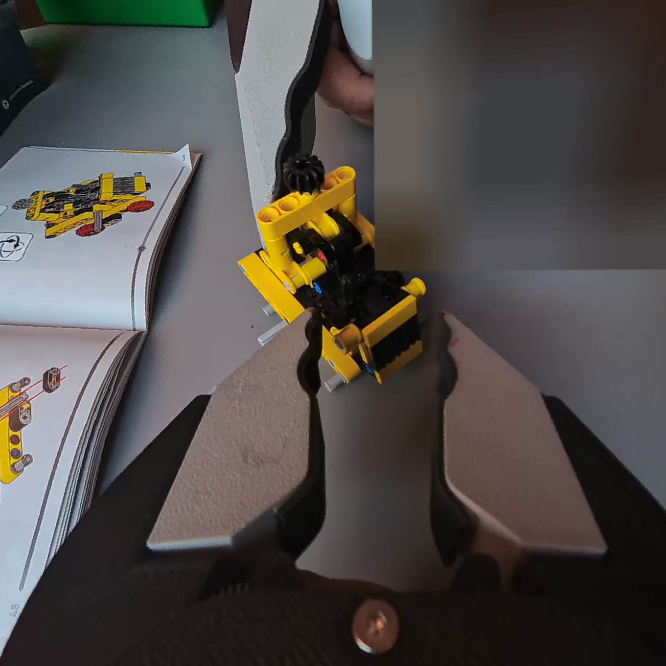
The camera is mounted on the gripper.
The spot at x=140, y=392: how much farther than the spot at x=461, y=475? 4.4in
Tell me the distance from the viewpoint to the spot at x=272, y=90. 6.0in
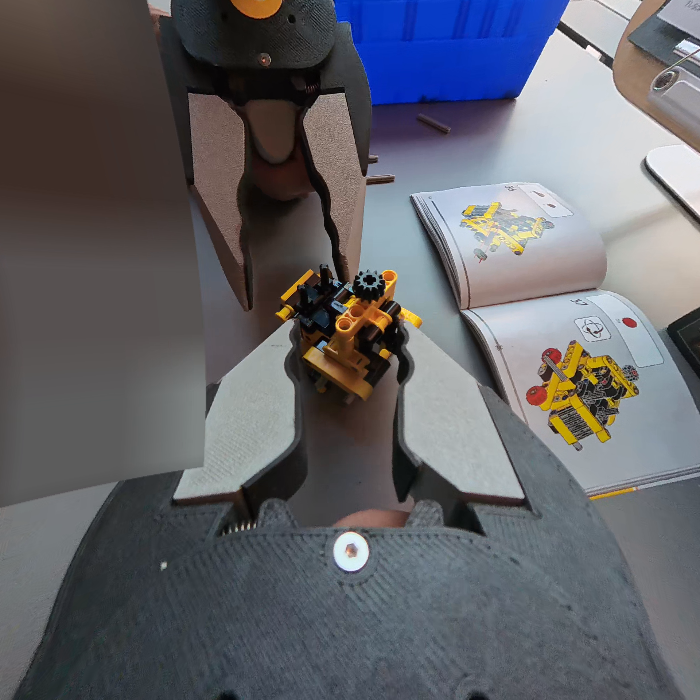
The spot at x=404, y=58: how much farther than the spot at x=403, y=332? 6.2in
Tell me the distance from the viewpoint to the spot at x=657, y=587. 5.2in
